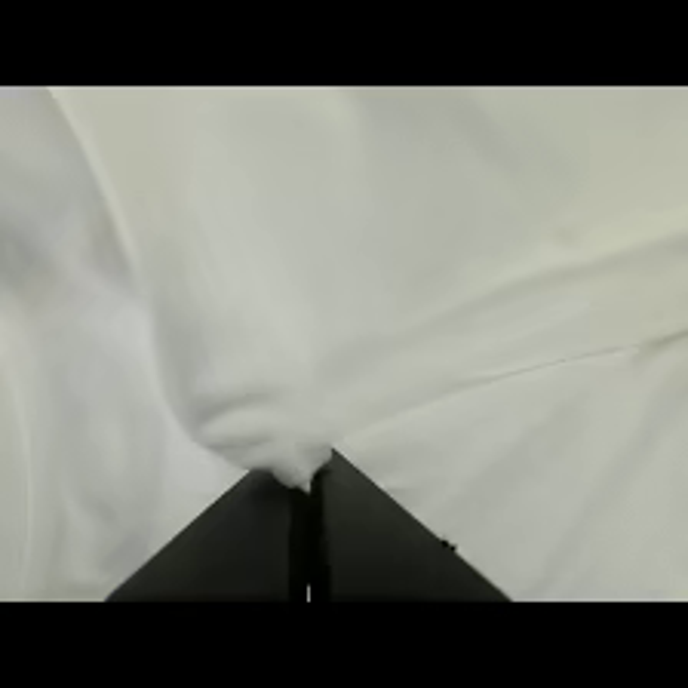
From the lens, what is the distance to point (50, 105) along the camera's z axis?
0.171 meters

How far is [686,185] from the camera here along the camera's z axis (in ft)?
0.893
